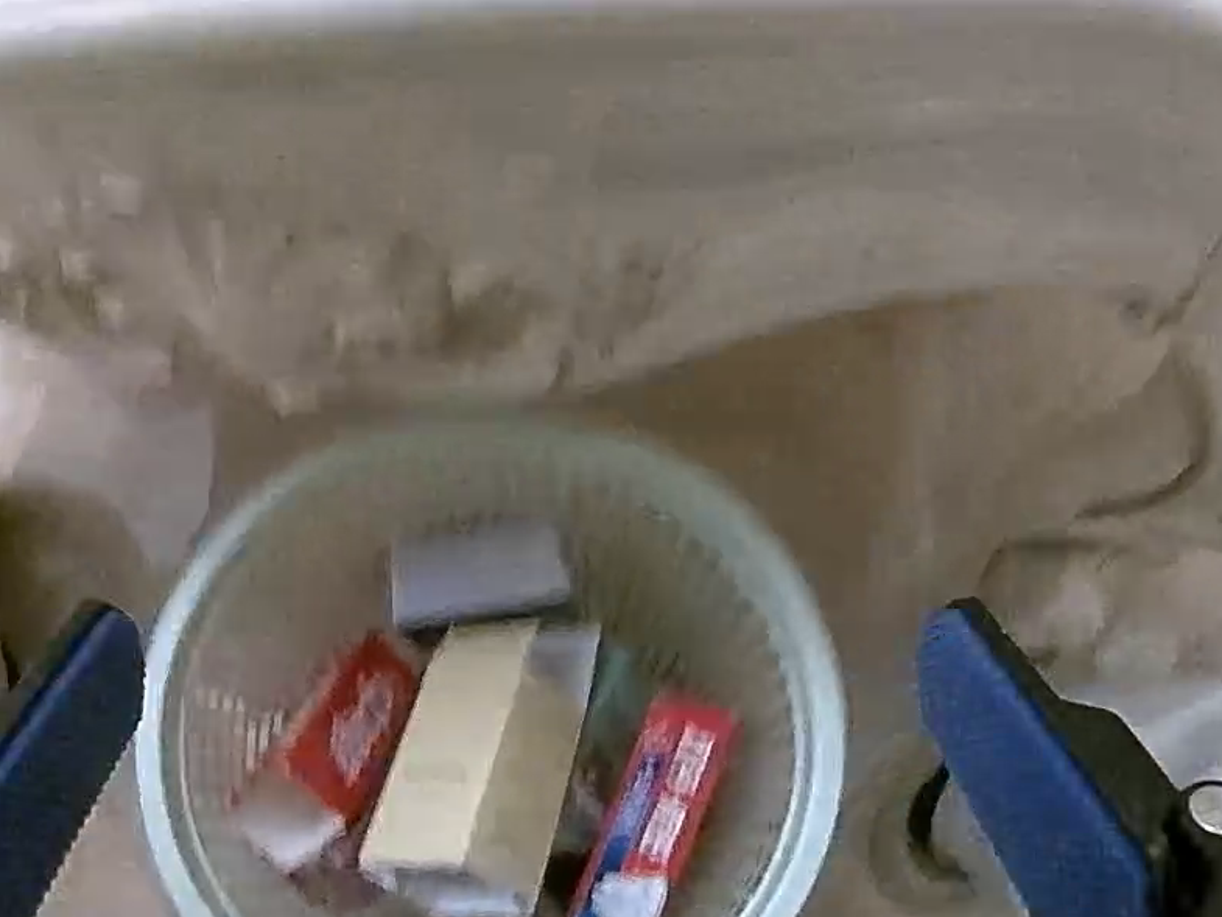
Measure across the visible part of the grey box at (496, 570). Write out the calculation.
True size ≈ 7.7 cm
Edge pixels: (389, 589), (566, 559)
Size in pixels = √((566 − 389)² + (589 − 559)²) = 180 px
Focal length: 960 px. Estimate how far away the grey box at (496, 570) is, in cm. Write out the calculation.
Distance = focal length × true size ÷ size in pixels = 960 × 7.7 ÷ 180 = 41.1 cm
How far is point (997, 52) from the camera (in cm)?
14.8
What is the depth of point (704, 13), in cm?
13.9
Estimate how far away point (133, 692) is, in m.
0.101
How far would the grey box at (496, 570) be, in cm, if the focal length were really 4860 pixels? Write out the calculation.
Distance = focal length × true size ÷ size in pixels = 4860 × 7.7 ÷ 180 = 207.9 cm
